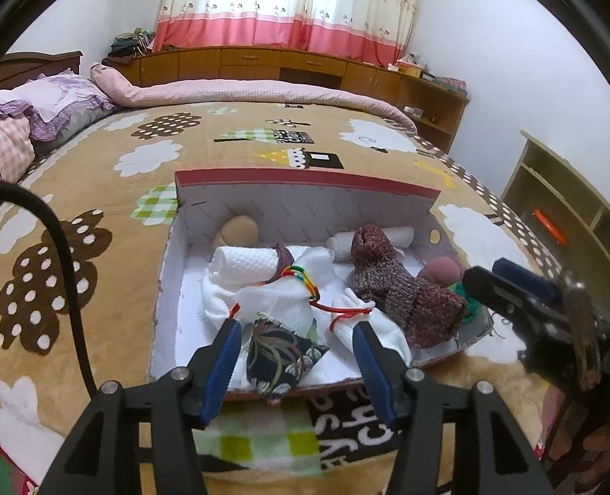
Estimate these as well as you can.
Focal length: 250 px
Q1. What's the z-distance of the tan cartoon blanket at x=102, y=177 from the camera? Report lengths in centimeters. A rough figure will do.
A1. 36 centimeters.

Q2. what is distance of the box at x=306, y=187 to the camera
Report lengths in centimeters. A rough figure will do.
A2. 23 centimeters.

Q3. Work out how far the dark floral pouch at x=282, y=359 is from the camera's viewpoint. Report lengths in centimeters. A rough figure will do.
A3. Maybe 12 centimeters.

Q4. For this image, determine the depth of the point at x=414, y=113. Report lengths in centimeters. A rough figure will do.
A4. The depth is 181 centimeters.

Q5. Distance between the box at x=306, y=187 and the tan cartoon blanket at x=102, y=177 please
Report lengths in centimeters. A rough figure will do.
A5. Approximately 44 centimeters.

Q6. The point at x=417, y=65 — depth? Report lengths in centimeters. A rough figure will do.
A6. Roughly 174 centimeters.

Q7. Find the depth of the point at x=291, y=170. Report lengths in centimeters. A rough figure will do.
A7. Around 21 centimeters.

